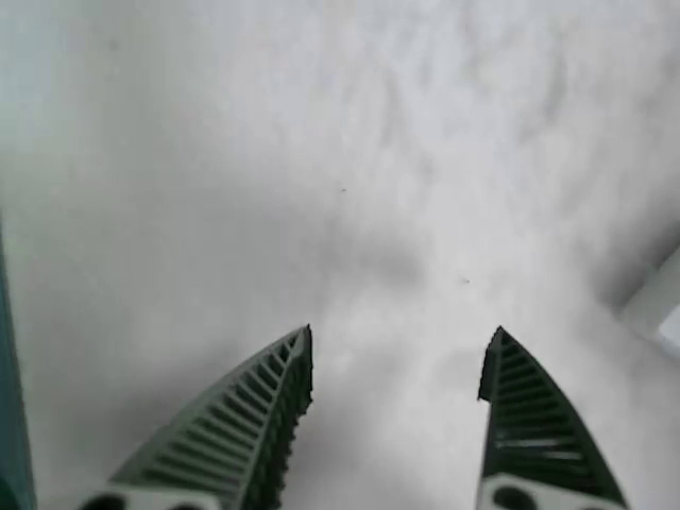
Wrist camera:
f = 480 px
Distance (the spot at <357, 259>, the spot at <168, 175>) (cm): 7
the spot at <567, 319> distance to camera (cm): 15
range to the spot at <441, 428> (cm): 16
the spot at <568, 253> z distance from camera (cm): 15
the spot at <168, 175> observed depth (cm): 16
viewer distance to the spot at <149, 124> (cm): 16
